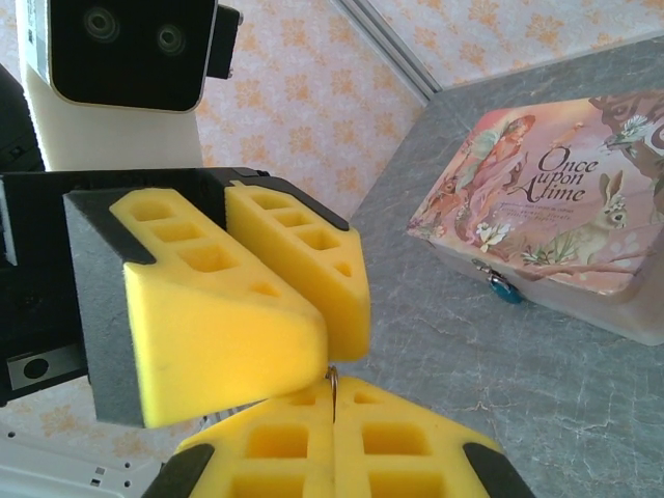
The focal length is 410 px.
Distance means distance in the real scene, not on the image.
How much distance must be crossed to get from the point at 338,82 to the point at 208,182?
71.6 centimetres

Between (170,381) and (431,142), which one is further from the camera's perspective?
(431,142)

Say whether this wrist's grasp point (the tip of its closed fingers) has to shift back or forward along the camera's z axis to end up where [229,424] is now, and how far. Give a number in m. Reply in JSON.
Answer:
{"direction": "back", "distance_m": 0.023}

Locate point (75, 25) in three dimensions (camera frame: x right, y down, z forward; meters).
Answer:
(-0.069, -0.058, 0.106)

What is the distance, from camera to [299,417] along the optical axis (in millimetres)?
73

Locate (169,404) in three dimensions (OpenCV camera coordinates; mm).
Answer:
(-33, 31, 79)

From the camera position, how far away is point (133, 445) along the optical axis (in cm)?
72.7

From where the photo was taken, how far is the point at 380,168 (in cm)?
85.4

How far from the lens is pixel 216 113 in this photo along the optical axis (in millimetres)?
698

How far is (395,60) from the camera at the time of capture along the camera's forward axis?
0.81 meters

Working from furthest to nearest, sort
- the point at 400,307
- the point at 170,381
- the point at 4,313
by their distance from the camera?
the point at 400,307, the point at 4,313, the point at 170,381

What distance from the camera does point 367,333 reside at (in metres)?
0.09

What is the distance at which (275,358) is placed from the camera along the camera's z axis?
7.8cm

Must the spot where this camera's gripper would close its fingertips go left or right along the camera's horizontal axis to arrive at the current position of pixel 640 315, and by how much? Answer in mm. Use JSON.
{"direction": "right", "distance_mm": 208}

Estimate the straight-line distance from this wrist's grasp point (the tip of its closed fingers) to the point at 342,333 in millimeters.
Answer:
15

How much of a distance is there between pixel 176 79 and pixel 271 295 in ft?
0.29

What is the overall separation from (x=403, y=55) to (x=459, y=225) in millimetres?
538

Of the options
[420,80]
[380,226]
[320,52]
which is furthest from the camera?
[420,80]

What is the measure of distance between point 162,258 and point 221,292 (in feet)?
0.05

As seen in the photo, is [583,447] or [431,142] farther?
[431,142]

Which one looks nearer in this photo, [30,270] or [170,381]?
[170,381]

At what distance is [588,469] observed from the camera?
0.29 metres

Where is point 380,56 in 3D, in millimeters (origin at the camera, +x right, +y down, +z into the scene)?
(88, -378, 808)

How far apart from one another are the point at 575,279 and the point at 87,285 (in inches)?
11.50

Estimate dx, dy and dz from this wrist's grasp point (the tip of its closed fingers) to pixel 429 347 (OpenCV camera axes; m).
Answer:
(0.105, 0.080, 0.366)

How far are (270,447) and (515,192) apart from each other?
1.166 ft

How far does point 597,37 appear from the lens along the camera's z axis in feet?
1.76
